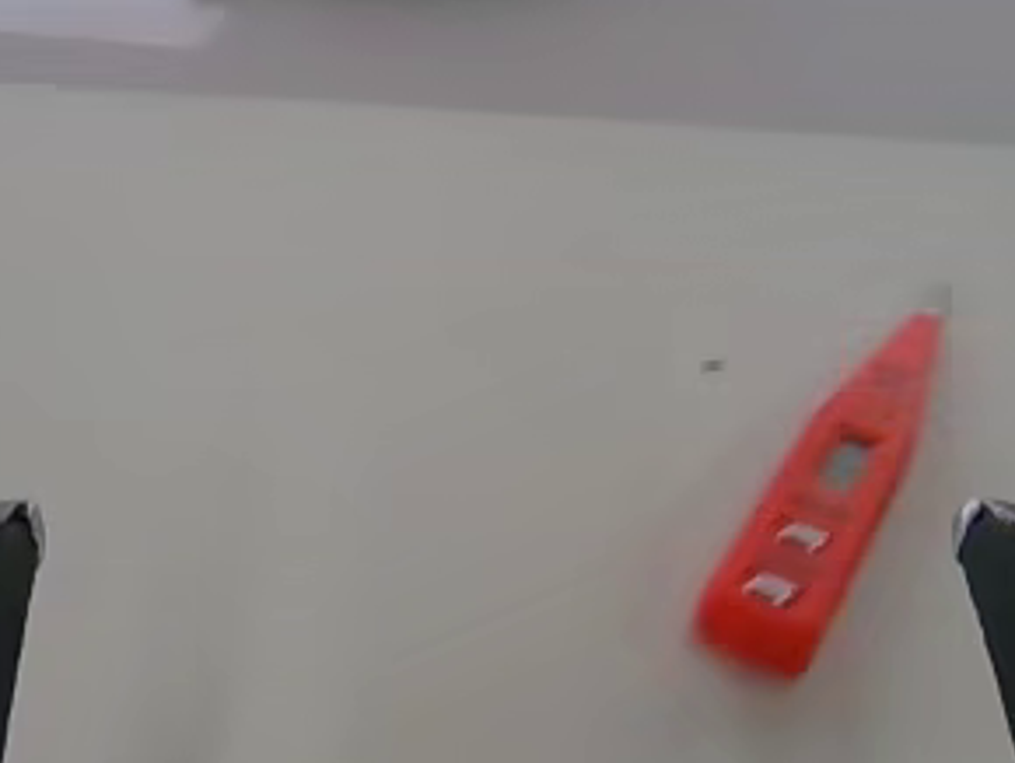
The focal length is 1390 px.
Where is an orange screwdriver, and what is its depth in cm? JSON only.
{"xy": [820, 502], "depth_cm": 19.3}
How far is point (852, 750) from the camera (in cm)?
17.3
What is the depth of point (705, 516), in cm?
20.3
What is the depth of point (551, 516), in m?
0.202
